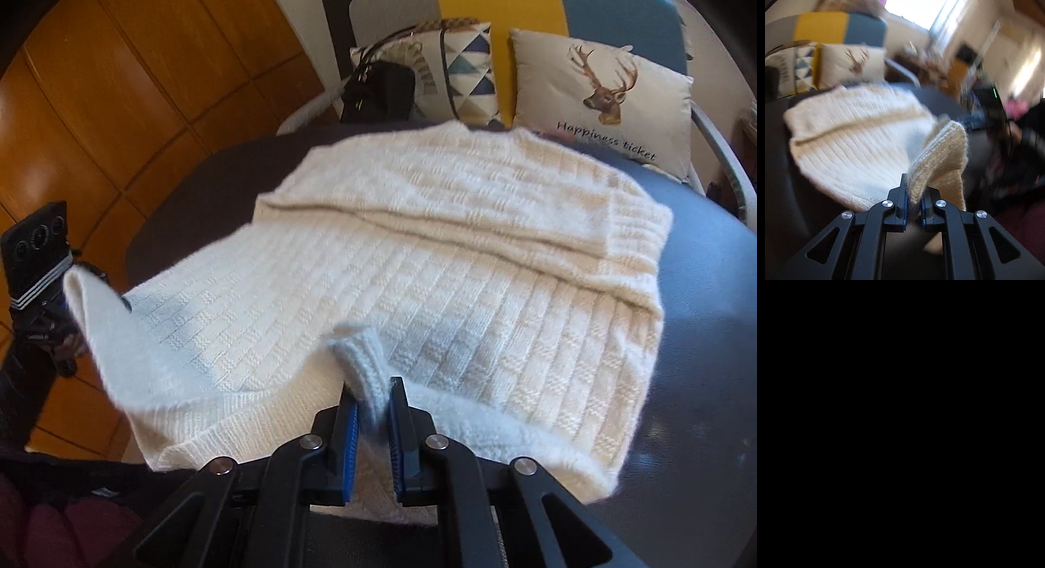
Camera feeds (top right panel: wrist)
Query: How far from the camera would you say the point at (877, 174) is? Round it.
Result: 23 cm.
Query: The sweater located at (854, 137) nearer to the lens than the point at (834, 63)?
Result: Yes.
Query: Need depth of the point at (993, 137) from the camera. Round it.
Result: 23 cm.
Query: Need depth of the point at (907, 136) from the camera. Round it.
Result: 34 cm.
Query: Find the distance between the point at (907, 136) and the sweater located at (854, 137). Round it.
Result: 13 cm.
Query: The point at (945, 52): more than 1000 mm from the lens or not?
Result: Yes.
